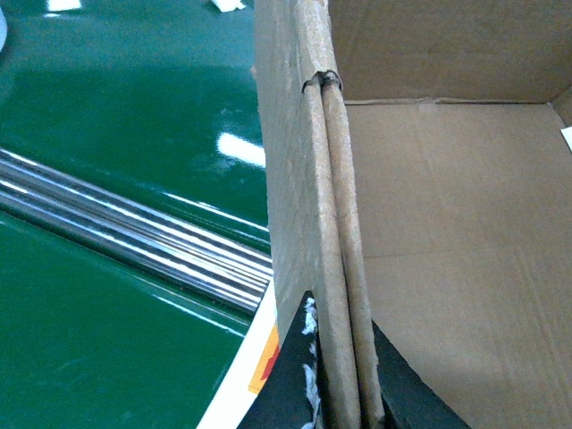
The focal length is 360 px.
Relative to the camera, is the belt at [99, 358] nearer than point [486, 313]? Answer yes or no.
No.

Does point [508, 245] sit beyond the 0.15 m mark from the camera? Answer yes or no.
Yes.

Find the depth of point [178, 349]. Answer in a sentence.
The camera sees point [178, 349] at a depth of 0.348 m.

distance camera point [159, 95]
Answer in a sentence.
In camera coordinates, point [159, 95] has a depth of 0.512 m.

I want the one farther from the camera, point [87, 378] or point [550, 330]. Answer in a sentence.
Comparing point [550, 330] and point [87, 378], the more distant object is point [87, 378].

